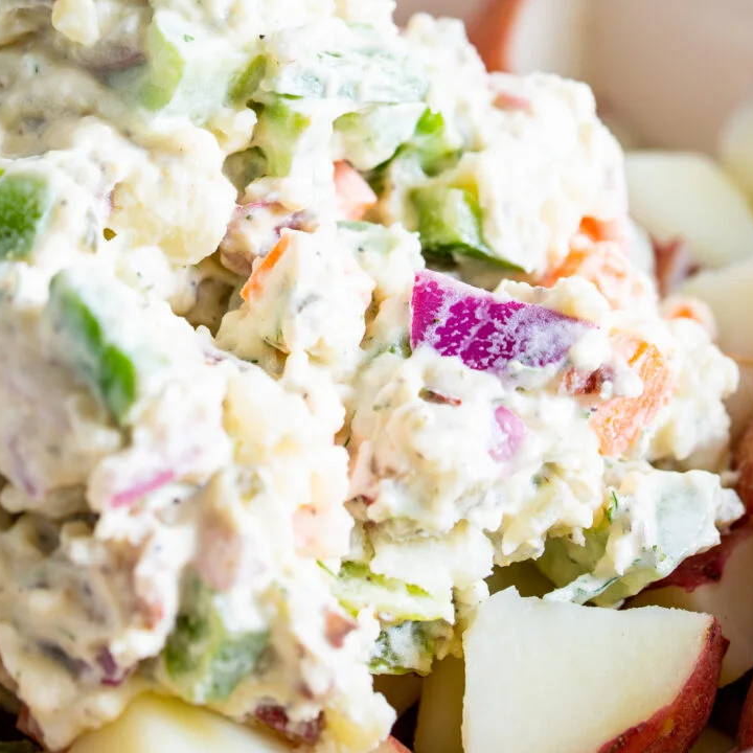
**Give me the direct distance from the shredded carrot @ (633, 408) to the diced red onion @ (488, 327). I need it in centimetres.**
Roughly 1.8 cm in a straight line.

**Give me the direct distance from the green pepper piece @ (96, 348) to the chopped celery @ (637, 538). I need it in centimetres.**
Roughly 5.3 cm in a straight line.

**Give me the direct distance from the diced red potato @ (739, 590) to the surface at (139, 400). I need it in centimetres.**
Roughly 6.7 cm in a straight line.

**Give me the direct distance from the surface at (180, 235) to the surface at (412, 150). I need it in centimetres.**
Roughly 2.9 cm in a straight line.

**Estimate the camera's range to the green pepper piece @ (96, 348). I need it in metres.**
About 0.173 m from the camera.

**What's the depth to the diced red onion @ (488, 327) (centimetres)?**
About 19.0 cm from the camera.

